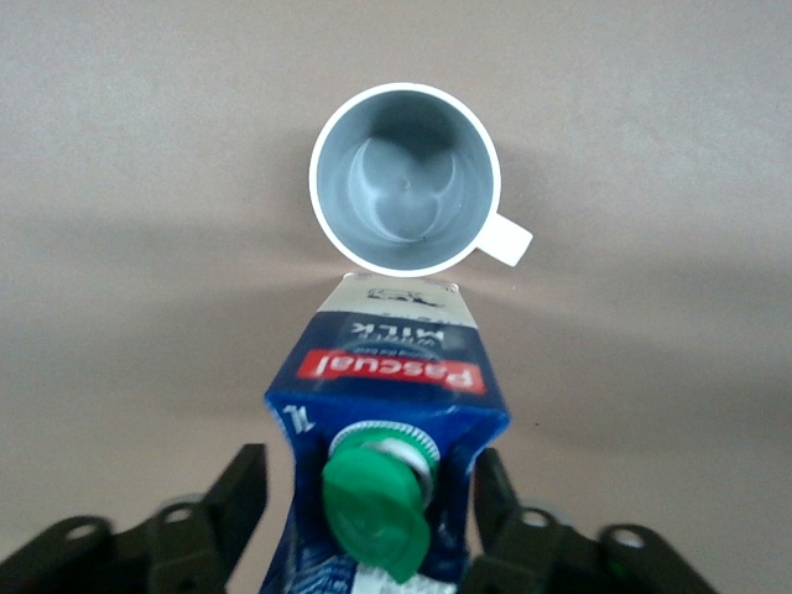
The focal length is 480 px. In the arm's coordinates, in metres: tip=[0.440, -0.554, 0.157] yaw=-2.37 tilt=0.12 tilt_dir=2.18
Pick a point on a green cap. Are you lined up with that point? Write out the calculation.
Green cap: at (378, 506)
Spot straight below the gripper: (369, 483)
Gap right in the picture ≈ 0.005 m
Gap up in the picture ≈ 0.016 m, after correcting for the viewing angle (in raw pixels, the point is below the landing spot)
Picture right, in the arm's axes = (cos(yaw), sin(yaw)) = (cos(-2.37), sin(-2.37)) = (-0.717, -0.697)
Picture up, in the arm's axes = (-sin(yaw), cos(yaw)) = (0.697, -0.717)
Move = gap right × picture right + gap up × picture up = 0.005 × (-0.717, -0.697) + 0.016 × (0.697, -0.717) = (0.008, -0.015) m
Goal = tip + move = (0.440, -0.554) + (0.008, -0.015) = (0.448, -0.569) m
Length of the move = √(0.008² + (-0.015)²) = 0.017 m
Lined up (within 0.02 m)? 0.017 < 0.02, so yes
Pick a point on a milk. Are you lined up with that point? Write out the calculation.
Milk: at (383, 396)
Spot straight below the gripper: (369, 483)
Gap right in the picture ≈ 0.007 m
Gap up in the picture ≈ 0.041 m
Picture right, in the arm's axes = (cos(yaw), sin(yaw)) = (cos(-2.37), sin(-2.37)) = (-0.717, -0.697)
Picture up, in the arm's axes = (-sin(yaw), cos(yaw)) = (0.697, -0.717)
Move = gap right × picture right + gap up × picture up = 0.007 × (-0.717, -0.697) + 0.041 × (0.697, -0.717) = (0.024, -0.034) m
Goal = tip + move = (0.440, -0.554) + (0.024, -0.034) = (0.464, -0.588) m
Length of the move = √(0.024² + (-0.034)²) = 0.042 m
Lined up (within 0.02 m)? 0.042 ≥ 0.02, so no
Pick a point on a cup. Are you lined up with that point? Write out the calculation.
Cup: at (406, 180)
Spot straight below the gripper: (369, 483)
Gap right in the picture ≈ 0.014 m
Gap up in the picture ≈ 0.108 m
Picture right, in the arm's axes = (cos(yaw), sin(yaw)) = (cos(-2.37), sin(-2.37)) = (-0.717, -0.697)
Picture up, in the arm's axes = (-sin(yaw), cos(yaw)) = (0.697, -0.717)
Move = gap right × picture right + gap up × picture up = 0.014 × (-0.717, -0.697) + 0.108 × (0.697, -0.717) = (0.065, -0.087) m
Goal = tip + move = (0.440, -0.554) + (0.065, -0.087) = (0.505, -0.641) m
Length of the move = √(0.065² + (-0.087)²) = 0.109 m
Lined up (within 0.02 m)? 0.109 ≥ 0.02, so no
